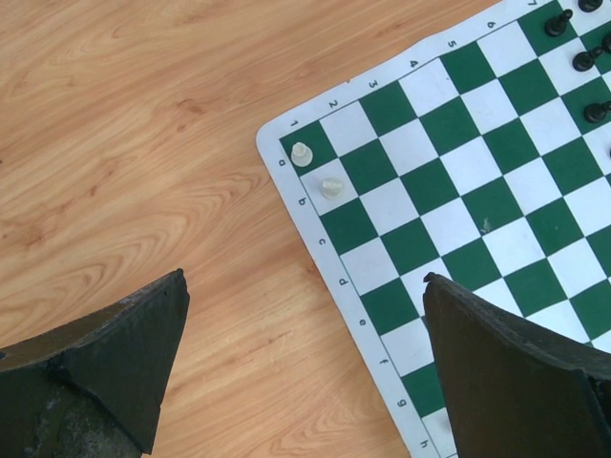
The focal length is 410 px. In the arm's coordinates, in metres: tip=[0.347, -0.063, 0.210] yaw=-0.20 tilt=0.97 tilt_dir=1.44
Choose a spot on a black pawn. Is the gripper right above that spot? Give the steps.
Black pawn: pixel (556, 24)
Where the gripper would land: (330, 272)
Offset right in the image ≈ 0.183 m
Offset up in the image ≈ 0.203 m
Image right, in the arm's axes = (cos(yaw), sin(yaw)) = (cos(-0.20), sin(-0.20)) = (0.980, -0.199)
Image up, in the arm's axes = (-sin(yaw), cos(yaw)) = (0.199, 0.980)
Move = offset right * image right + offset up * image up = 0.183 * (0.980, -0.199) + 0.203 * (0.199, 0.980) = (0.220, 0.163) m
New position = tip + move = (0.347, -0.063) + (0.220, 0.163) = (0.567, 0.100) m
Length of the move = sqrt(0.220^2 + 0.163^2) = 0.274 m
Lined up (within 0.02 m)? 0.274 >= 0.02, so no
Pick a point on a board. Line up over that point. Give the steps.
Board: pixel (488, 199)
Where the gripper would land: (330, 272)
Offset right in the image ≈ 0.129 m
Offset up in the image ≈ 0.061 m
Image right, in the arm's axes = (cos(yaw), sin(yaw)) = (cos(-0.20), sin(-0.20)) = (0.980, -0.199)
Image up, in the arm's axes = (-sin(yaw), cos(yaw)) = (0.199, 0.980)
Move = offset right * image right + offset up * image up = 0.129 * (0.980, -0.199) + 0.061 * (0.199, 0.980) = (0.139, 0.034) m
New position = tip + move = (0.347, -0.063) + (0.139, 0.034) = (0.486, -0.029) m
Length of the move = sqrt(0.139^2 + 0.034^2) = 0.143 m
Lined up before moving (within 0.02 m)? 0.143 >= 0.02, so no
